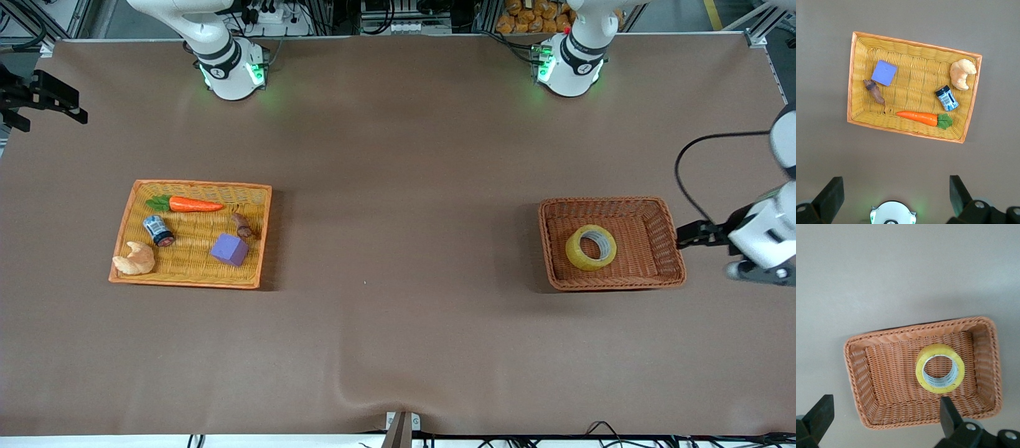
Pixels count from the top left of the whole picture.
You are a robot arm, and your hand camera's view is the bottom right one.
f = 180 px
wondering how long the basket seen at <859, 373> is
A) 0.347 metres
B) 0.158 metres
A

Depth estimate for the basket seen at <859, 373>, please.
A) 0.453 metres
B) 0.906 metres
A

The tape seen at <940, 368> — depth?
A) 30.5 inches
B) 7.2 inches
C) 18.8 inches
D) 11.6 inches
C

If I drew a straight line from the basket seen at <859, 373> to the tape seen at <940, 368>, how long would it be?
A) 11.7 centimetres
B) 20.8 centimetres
B

